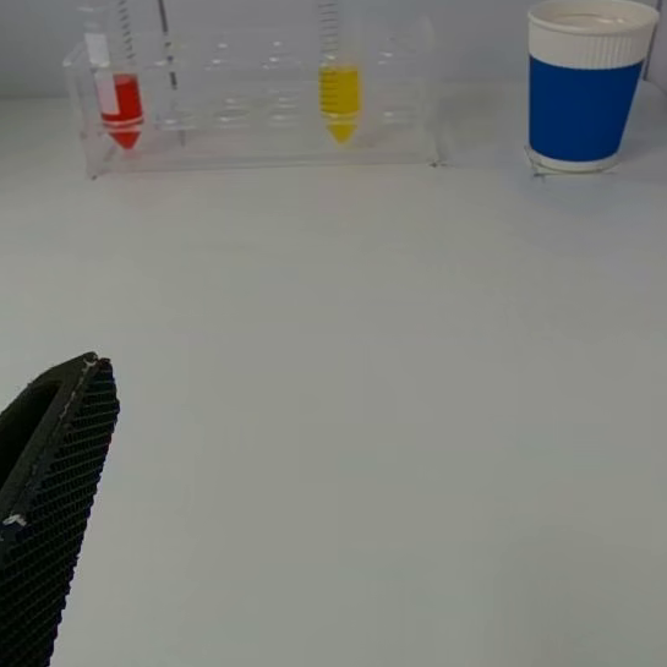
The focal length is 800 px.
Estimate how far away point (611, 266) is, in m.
0.425
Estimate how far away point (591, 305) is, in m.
0.398
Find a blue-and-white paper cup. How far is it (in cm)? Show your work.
Location: (590, 31)
Edges: (530, 85), (637, 85)
Span in the image = 637 − 530 = 107 px
Physical span ≈ 6.3 cm
Distance from the camera = focal length × physical span ÷ span in the image = 800 × 6.3 ÷ 107 = 47.1 cm
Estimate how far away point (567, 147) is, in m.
0.506
